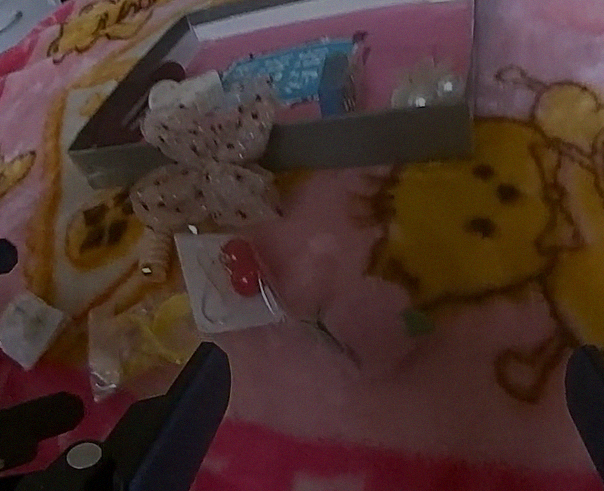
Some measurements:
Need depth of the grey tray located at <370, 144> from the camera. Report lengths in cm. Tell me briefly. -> It's about 28.2 cm away.
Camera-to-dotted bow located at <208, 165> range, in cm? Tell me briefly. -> 27.7 cm or so.
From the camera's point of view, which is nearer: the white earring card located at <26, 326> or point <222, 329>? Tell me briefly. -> The closer one is point <222, 329>.
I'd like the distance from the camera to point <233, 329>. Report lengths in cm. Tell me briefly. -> Roughly 24.0 cm.
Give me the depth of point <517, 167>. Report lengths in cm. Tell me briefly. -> It's roughly 25.0 cm from the lens.
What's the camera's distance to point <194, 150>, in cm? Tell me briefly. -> Estimated at 28.8 cm.
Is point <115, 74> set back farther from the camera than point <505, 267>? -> Yes
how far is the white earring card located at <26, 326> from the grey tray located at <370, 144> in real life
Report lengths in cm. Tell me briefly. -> Roughly 23.8 cm.
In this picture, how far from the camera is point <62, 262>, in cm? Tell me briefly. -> The camera is 33.5 cm from point <62, 262>.
